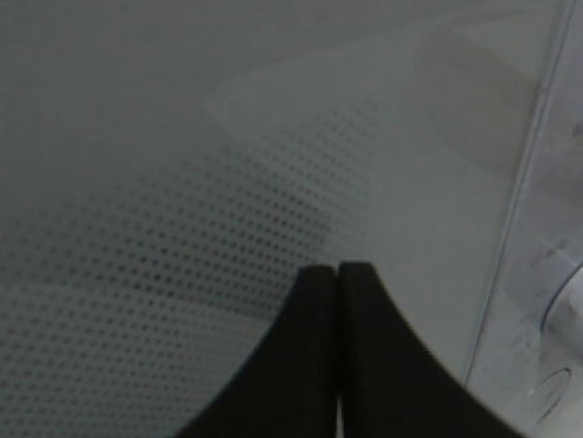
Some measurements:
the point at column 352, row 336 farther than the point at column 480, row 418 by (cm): 2.0
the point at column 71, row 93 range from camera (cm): 8.8
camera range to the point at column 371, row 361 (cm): 8.6
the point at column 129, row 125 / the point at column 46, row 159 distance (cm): 1.2
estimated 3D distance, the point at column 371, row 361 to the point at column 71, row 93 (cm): 5.1
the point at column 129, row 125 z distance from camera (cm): 9.5
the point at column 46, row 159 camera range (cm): 9.1
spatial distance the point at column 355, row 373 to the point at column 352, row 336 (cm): 0.8
